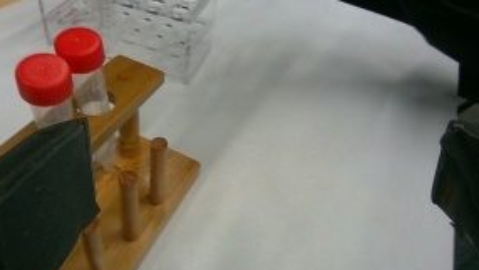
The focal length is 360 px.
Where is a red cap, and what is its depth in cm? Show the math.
Position in the image: (42, 74)
Edges: (44, 54), (44, 104)
Span in pixels = 104 − 54 = 50 px
Physical span ≈ 2.1 cm
Depth = focal length × physical span ÷ span in pixels = 360 × 2.1 ÷ 50 = 15.1 cm
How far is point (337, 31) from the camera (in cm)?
48.7
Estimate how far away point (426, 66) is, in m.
0.454
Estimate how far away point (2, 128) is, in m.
0.287
